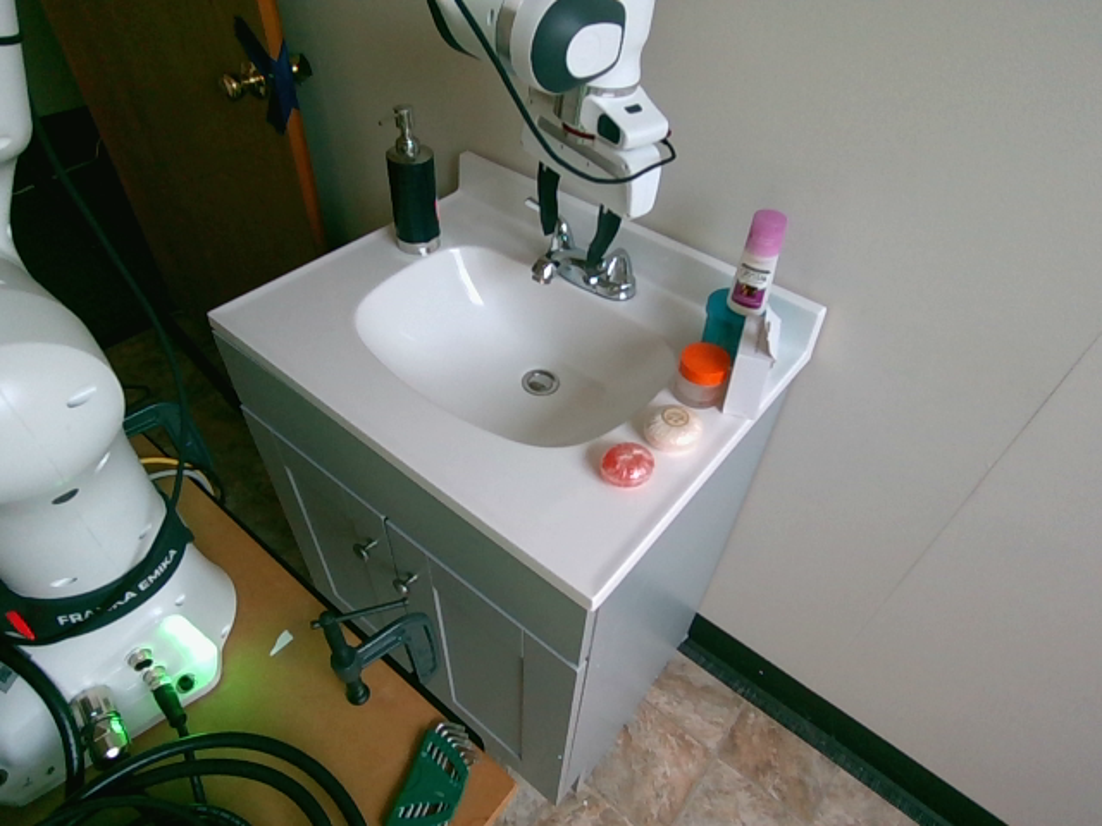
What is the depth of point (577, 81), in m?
0.612
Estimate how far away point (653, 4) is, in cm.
64.0
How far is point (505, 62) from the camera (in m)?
0.618
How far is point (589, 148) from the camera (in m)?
0.737
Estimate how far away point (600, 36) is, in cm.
59.2
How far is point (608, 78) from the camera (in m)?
0.666
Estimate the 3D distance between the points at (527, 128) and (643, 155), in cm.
17.7
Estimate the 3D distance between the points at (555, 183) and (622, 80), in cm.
17.2
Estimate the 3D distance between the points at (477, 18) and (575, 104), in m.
0.131
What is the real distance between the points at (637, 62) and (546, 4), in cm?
14.8
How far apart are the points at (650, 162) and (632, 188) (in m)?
0.030
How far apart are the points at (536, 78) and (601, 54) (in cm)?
6.2
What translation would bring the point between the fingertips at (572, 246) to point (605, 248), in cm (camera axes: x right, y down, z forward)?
3.8, 1.2, -4.2
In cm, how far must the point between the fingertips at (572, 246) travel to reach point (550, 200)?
6.3
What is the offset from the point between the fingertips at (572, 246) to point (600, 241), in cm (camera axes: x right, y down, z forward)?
3.0, 0.9, -6.1
